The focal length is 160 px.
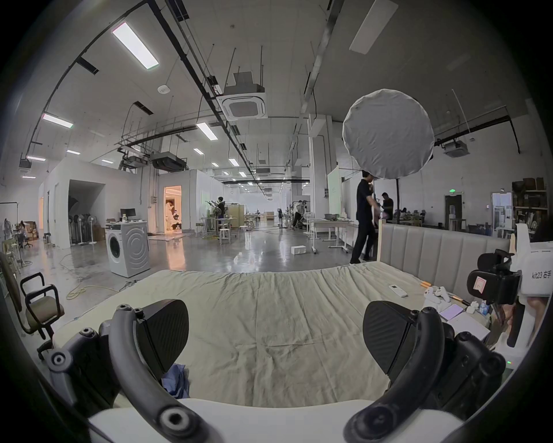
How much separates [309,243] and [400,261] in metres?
3.770

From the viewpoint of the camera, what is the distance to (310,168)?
6.472 m

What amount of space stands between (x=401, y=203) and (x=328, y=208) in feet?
18.040

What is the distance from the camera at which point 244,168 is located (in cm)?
820.9

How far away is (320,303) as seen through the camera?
0.756 metres

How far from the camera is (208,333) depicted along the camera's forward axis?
1.676 feet

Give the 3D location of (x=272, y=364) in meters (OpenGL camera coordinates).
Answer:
(-0.013, -0.440, -0.381)

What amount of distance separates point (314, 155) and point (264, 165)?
3215mm

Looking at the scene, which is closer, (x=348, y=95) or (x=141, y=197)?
(x=348, y=95)

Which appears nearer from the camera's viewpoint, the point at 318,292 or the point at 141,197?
the point at 318,292

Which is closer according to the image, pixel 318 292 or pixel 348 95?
pixel 318 292

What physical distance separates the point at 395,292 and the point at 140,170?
30.295ft

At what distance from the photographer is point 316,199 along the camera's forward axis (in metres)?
6.264

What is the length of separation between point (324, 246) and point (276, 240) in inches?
66.88

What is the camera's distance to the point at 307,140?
7.186 m

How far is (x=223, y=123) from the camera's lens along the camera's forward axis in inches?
171.56

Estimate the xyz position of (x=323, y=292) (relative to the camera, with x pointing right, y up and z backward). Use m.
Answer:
(0.269, -0.407, -0.870)

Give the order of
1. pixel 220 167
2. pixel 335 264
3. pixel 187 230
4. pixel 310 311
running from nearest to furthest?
pixel 310 311, pixel 335 264, pixel 187 230, pixel 220 167

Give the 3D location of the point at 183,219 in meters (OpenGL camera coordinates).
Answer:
(-4.291, 0.143, -6.788)

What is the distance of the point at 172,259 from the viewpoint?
317.5 centimetres

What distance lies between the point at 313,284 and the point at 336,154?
6.851 m

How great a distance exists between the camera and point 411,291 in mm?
691

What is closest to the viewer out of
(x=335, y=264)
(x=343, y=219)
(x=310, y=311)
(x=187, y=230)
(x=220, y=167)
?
(x=310, y=311)
